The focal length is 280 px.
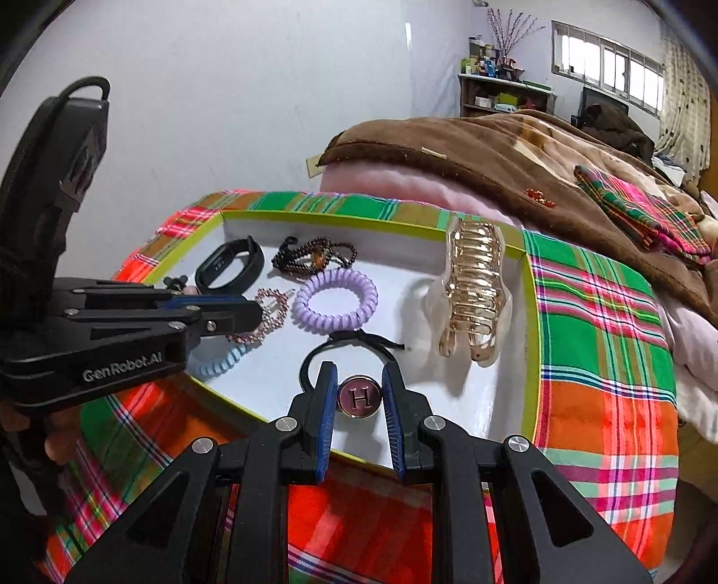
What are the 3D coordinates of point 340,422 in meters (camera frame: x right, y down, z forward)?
(-0.008, 0.061, 0.129)

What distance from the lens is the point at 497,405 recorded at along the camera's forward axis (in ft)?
0.405

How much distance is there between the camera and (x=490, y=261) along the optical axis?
0.130 metres

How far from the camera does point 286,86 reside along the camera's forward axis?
789 mm

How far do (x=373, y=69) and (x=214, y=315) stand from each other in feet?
4.784

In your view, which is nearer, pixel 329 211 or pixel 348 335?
pixel 348 335

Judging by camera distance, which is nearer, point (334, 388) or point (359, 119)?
point (334, 388)

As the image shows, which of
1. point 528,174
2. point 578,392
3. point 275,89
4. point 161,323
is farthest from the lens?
point 275,89

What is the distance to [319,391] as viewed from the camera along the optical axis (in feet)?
0.319

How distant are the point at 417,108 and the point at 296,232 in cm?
166.7

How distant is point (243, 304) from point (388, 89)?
1.522 m

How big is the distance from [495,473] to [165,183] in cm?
100.1

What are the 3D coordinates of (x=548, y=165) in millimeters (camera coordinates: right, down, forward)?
(418, -297, 441)

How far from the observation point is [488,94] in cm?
154.5

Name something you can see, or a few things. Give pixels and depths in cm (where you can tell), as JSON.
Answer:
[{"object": "rhinestone hair clip", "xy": [265, 314]}, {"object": "white wall", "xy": [224, 90], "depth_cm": 64.1}]

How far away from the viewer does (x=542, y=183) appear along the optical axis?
0.375 m

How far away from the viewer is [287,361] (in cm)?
15.8

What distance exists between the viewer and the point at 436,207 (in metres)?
0.258
